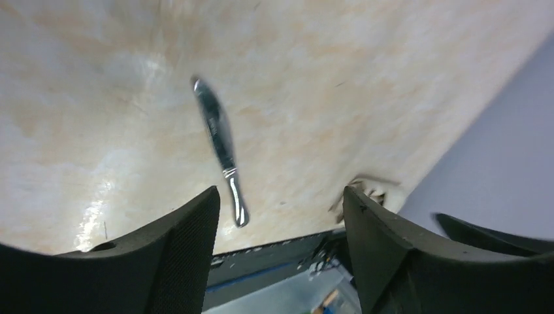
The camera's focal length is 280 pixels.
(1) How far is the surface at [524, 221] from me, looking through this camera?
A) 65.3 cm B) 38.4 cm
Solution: A
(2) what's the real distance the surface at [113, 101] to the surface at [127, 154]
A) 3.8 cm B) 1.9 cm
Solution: A
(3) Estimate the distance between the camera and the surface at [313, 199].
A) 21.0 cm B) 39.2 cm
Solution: B
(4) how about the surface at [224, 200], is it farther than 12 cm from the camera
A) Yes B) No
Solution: A
